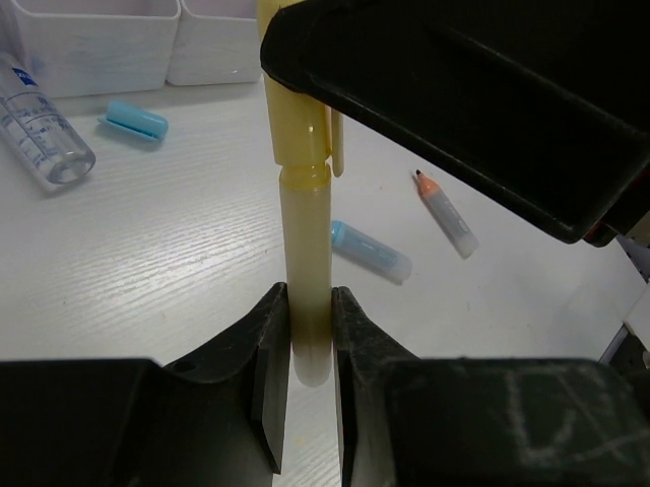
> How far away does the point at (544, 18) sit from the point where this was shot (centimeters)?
About 7.9 centimeters from the camera.
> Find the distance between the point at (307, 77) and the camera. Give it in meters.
The depth is 0.085 meters.
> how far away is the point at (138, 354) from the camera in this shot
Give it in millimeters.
Depth: 238 millimeters.
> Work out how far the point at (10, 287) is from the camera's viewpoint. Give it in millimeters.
Its depth is about 220 millimeters.
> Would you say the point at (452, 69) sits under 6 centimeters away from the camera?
Nope.
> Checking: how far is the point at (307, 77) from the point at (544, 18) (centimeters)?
My estimate is 5.0 centimeters.
